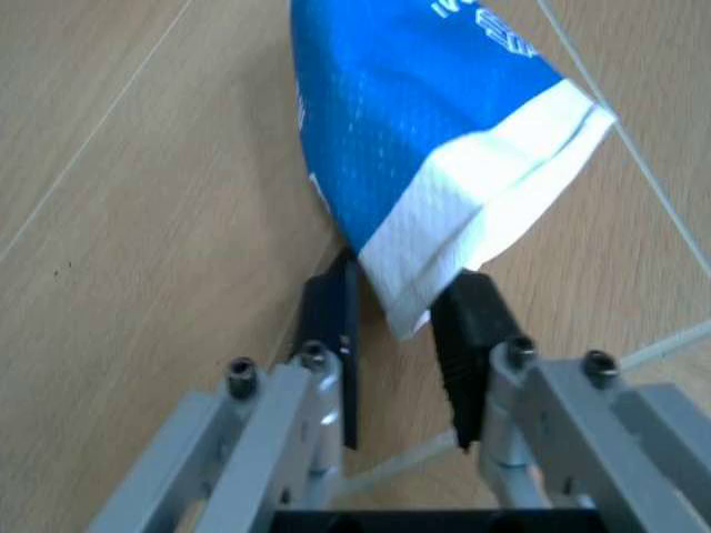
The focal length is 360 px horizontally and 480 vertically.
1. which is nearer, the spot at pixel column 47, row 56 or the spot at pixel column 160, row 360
spot at pixel column 160, row 360
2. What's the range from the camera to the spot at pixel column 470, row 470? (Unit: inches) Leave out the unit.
5.0
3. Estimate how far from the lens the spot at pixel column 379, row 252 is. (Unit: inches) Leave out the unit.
4.9
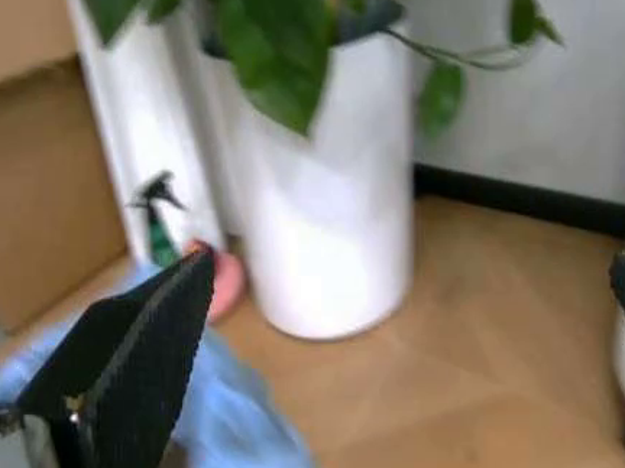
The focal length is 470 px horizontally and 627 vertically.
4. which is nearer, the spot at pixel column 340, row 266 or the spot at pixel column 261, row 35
spot at pixel column 261, row 35
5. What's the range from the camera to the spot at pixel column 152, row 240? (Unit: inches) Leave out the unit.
38.4
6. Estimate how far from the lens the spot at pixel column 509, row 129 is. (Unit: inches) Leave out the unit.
40.7
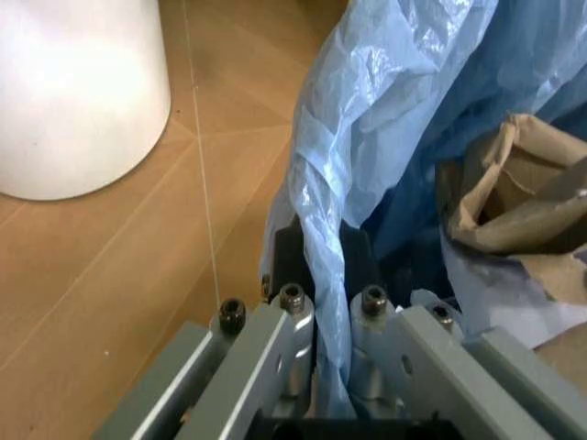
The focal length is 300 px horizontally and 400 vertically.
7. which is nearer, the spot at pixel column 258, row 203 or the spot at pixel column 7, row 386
spot at pixel column 7, row 386
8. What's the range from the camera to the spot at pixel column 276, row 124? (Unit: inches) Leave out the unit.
23.7
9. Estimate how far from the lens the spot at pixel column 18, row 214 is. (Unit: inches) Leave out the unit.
17.2
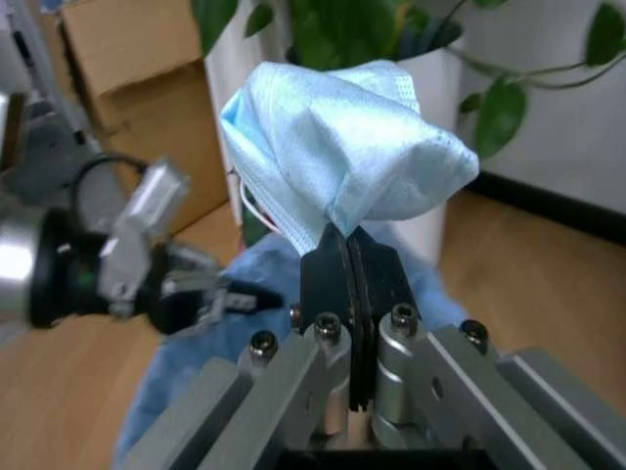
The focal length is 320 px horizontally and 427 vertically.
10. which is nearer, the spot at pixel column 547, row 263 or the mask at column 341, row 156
mask at column 341, row 156
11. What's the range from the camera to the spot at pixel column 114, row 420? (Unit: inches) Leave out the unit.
24.8
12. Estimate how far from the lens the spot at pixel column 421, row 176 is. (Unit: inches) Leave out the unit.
4.9
